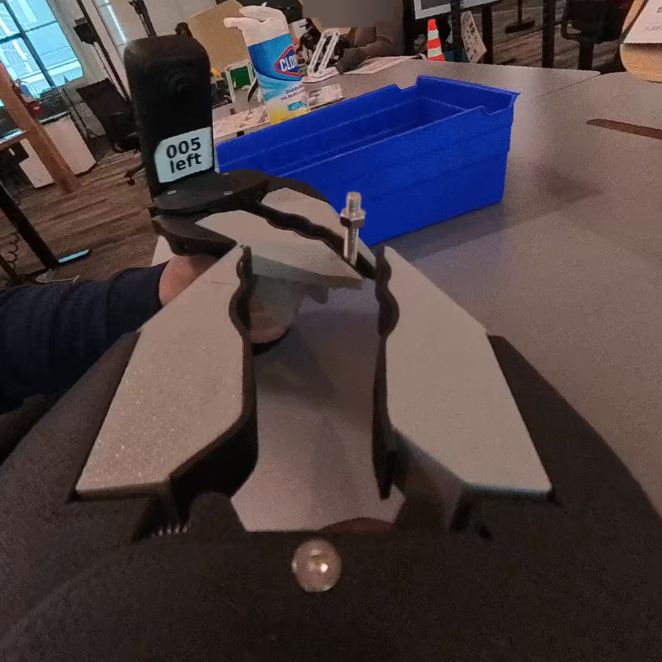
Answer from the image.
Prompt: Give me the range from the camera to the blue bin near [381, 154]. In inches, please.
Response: Estimated at 13.2in.

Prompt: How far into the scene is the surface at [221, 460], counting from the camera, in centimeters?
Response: That's 7.1cm.

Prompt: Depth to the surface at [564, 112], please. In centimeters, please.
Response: Approximately 54.3cm.

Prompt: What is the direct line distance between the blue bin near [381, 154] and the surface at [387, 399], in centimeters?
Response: ~30.7cm

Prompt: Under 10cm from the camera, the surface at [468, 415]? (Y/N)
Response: Y

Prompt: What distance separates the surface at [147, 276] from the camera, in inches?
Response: Roughly 13.3in.

